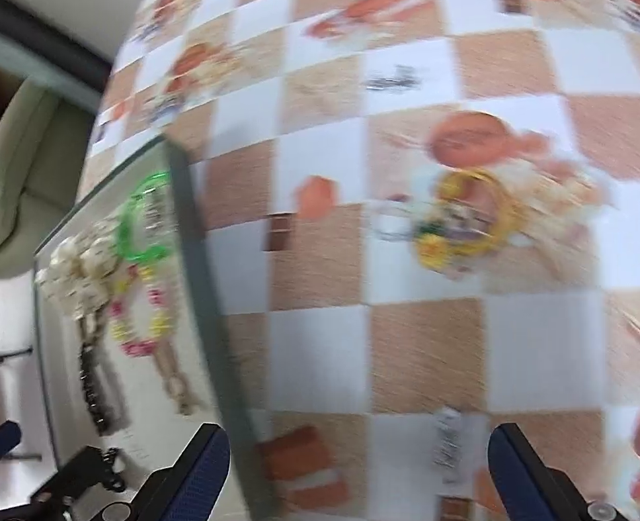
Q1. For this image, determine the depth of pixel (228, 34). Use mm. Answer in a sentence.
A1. Pixel (228, 34) sits 360 millimetres from the camera.

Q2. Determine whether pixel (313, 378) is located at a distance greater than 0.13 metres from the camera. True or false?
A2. True

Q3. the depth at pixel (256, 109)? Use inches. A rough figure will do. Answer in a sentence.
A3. The depth of pixel (256, 109) is 12 inches.

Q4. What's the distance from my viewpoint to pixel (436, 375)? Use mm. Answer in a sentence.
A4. In this image, the depth of pixel (436, 375) is roughly 207 millimetres.

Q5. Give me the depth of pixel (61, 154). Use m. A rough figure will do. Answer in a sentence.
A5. Pixel (61, 154) is at a depth of 0.97 metres.

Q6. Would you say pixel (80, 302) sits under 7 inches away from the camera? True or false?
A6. False

